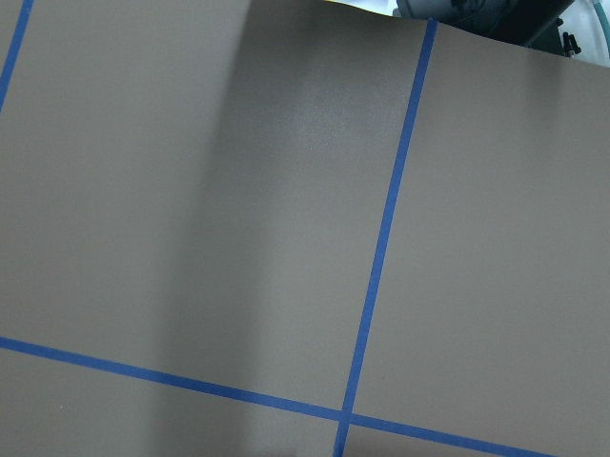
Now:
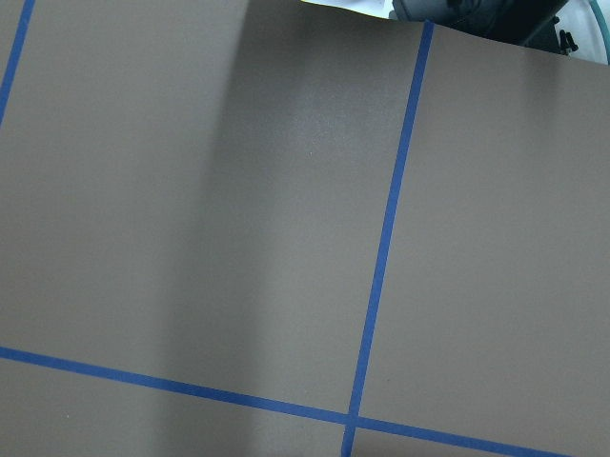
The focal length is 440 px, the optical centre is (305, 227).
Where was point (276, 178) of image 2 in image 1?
[276, 173]
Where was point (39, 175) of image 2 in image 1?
[38, 165]
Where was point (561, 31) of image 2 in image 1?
[565, 34]
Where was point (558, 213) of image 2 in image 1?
[556, 215]
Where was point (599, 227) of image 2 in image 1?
[598, 230]
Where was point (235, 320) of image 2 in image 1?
[231, 314]
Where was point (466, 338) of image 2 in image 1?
[462, 338]
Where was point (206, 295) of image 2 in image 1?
[202, 289]
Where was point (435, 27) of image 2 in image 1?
[438, 25]
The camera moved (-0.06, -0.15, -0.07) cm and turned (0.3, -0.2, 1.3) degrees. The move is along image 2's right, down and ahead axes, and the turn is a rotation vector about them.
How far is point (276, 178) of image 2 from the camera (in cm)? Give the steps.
Match in image 1: (276, 173)
Lens distortion: small
Corrected for the turn = (276, 173) rotated by (-0.3, 0.2, -1.3) degrees = (276, 176)
Disparity in y = 176 - 178 = -2 px, too small to triangulate
Depth ≈ 43.7 cm
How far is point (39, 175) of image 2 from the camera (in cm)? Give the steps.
Match in image 1: (38, 165)
Lens distortion: small
Corrected for the turn = (38, 165) rotated by (-0.3, 0.2, -1.3) degrees = (39, 174)
Disparity in y = 174 - 175 = -1 px, too small to triangulate
Depth ≈ 43.0 cm
